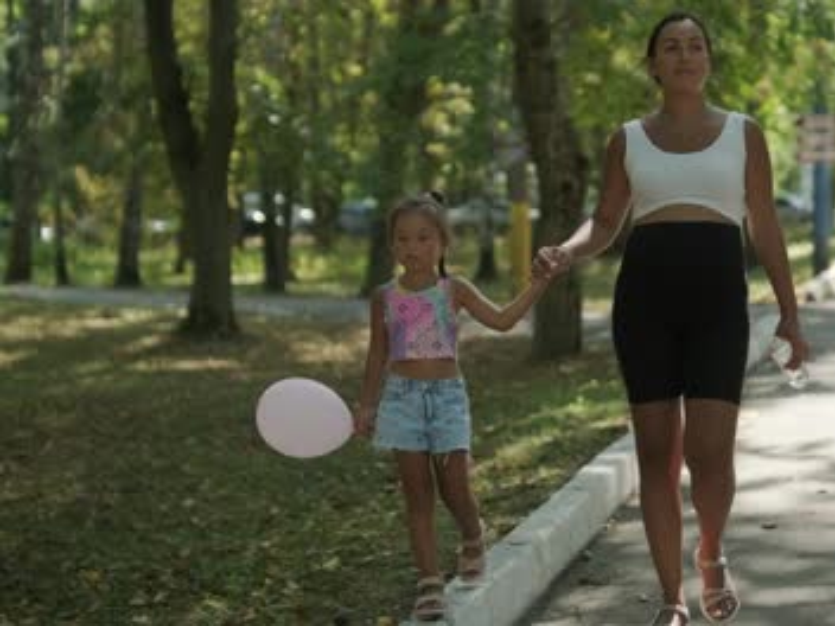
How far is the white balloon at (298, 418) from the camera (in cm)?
574.6
